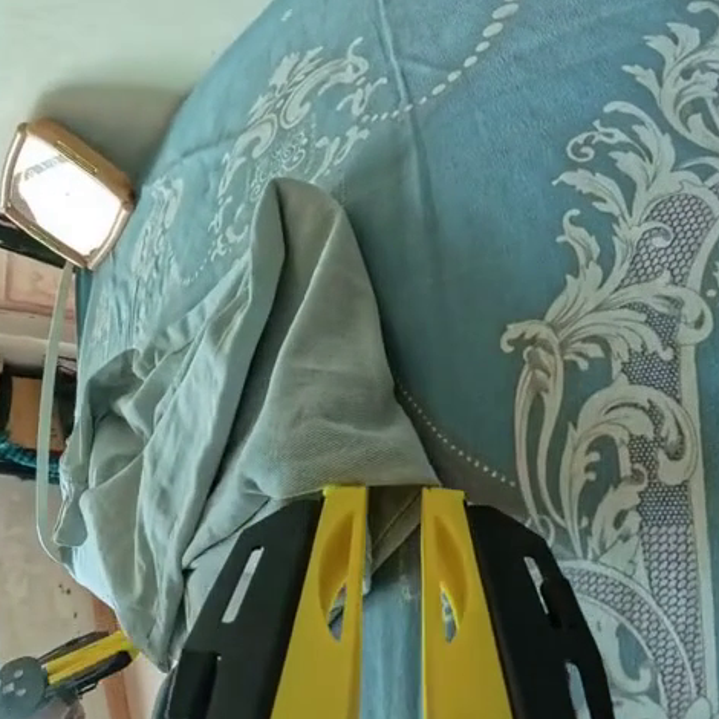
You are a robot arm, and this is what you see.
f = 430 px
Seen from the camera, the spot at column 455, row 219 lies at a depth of 21.4 centimetres.
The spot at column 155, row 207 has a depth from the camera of 70.4 centimetres.
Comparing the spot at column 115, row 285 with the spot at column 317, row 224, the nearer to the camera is the spot at column 317, row 224.
